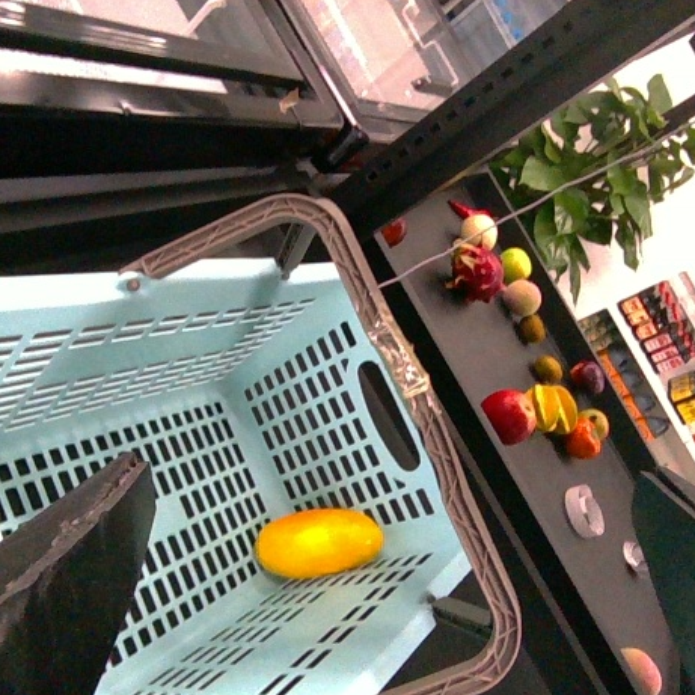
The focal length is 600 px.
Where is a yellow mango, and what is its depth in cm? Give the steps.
Location: (318, 544)
Endpoints: (256, 555), (382, 530)
Size in pixels = √((382 - 256)² + (555 - 530)²) = 128 px
Real size ≈ 12.3 cm
Depth = focal length · real size / size in pixels = 600 · 12.3 / 128 = 57.7 cm
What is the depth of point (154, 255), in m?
0.357
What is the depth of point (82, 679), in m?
0.081
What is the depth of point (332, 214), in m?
0.330
